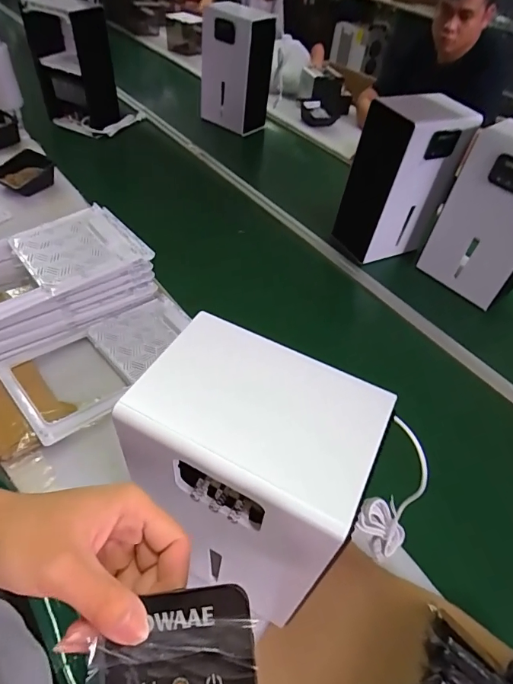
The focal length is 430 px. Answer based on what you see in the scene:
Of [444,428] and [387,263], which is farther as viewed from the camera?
[387,263]

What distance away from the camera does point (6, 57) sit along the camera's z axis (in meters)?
1.235

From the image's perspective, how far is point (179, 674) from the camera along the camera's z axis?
233 mm

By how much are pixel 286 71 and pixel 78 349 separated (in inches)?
59.11

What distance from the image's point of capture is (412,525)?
65.9cm

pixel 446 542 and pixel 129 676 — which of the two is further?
pixel 446 542

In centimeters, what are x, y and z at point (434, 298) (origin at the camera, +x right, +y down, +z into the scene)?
(47.3, -11.4, 113.6)

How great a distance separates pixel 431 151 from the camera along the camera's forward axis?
0.922 meters

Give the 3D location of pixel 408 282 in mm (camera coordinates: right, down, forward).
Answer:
(414, -161, 1165)

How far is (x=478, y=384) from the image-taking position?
3.084ft

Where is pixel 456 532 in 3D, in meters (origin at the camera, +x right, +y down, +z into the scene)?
(0.303, 0.288, 0.647)

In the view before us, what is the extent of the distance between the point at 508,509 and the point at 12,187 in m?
1.361

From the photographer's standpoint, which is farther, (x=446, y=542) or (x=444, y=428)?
(x=444, y=428)

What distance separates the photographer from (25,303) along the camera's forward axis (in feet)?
2.357

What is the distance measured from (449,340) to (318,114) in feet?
3.929

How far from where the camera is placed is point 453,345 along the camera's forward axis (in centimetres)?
98.5

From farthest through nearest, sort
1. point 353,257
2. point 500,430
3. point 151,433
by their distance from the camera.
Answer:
1. point 353,257
2. point 500,430
3. point 151,433

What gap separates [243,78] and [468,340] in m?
1.188

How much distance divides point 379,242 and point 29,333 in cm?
81.2

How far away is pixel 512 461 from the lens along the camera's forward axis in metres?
0.857

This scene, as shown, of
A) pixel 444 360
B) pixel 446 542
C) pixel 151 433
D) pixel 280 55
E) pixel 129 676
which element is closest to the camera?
pixel 129 676

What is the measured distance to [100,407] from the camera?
704 mm

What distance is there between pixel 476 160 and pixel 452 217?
0.140m
